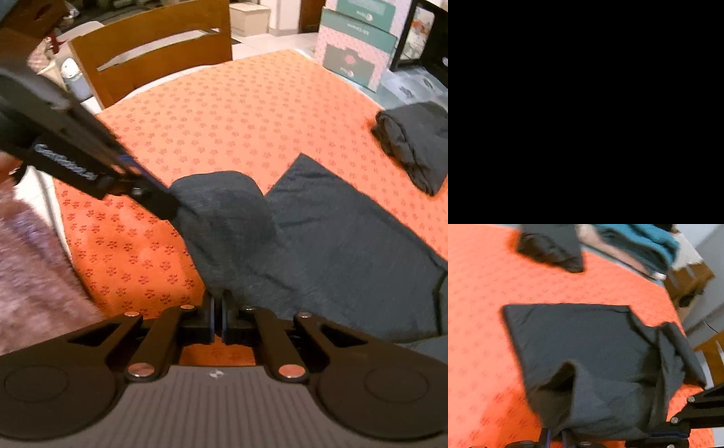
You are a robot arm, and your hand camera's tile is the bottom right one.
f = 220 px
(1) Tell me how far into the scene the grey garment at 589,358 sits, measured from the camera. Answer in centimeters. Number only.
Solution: 34.4
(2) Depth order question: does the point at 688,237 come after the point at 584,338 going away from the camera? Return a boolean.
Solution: True
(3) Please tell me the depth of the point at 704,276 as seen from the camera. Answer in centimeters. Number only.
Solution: 102.4
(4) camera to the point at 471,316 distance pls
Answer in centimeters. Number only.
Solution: 28.0
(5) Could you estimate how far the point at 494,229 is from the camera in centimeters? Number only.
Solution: 43.2
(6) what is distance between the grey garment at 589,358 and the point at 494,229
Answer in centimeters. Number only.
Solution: 36.3
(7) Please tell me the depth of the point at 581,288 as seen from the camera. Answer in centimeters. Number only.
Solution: 44.9
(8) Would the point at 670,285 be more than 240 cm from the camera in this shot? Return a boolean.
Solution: False
